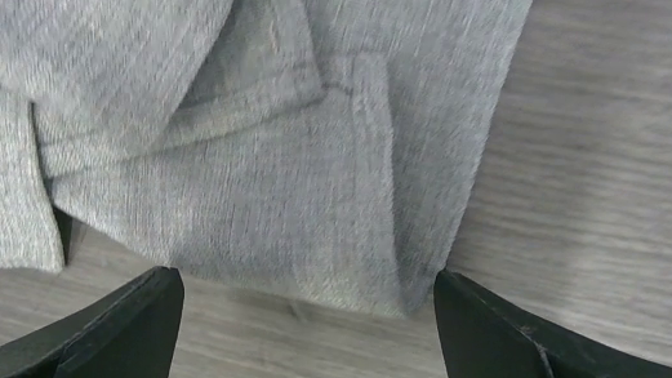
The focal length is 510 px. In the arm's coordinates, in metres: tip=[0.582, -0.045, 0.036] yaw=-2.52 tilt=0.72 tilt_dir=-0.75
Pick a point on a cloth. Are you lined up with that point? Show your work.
Cloth: pixel (258, 88)
Spot straight below the gripper: (310, 275)
Error right in the picture ≈ -0.016 m
Error up in the picture ≈ 0.056 m
Picture right, in the arm's axes = (cos(yaw), sin(yaw)) = (cos(-2.52), sin(-2.52)) = (-0.813, -0.582)
Picture up, in the arm's axes = (-sin(yaw), cos(yaw)) = (0.582, -0.813)
Move = error right × picture right + error up × picture up = -0.016 × (-0.813, -0.582) + 0.056 × (0.582, -0.813) = (0.046, -0.036) m
Target = tip + move = (0.582, -0.045) + (0.046, -0.036) = (0.628, -0.081) m
Length of the move = √(0.046² + (-0.036)²) = 0.058 m
Lined up (within 0.02 m)? 0.058 ≥ 0.02, so no
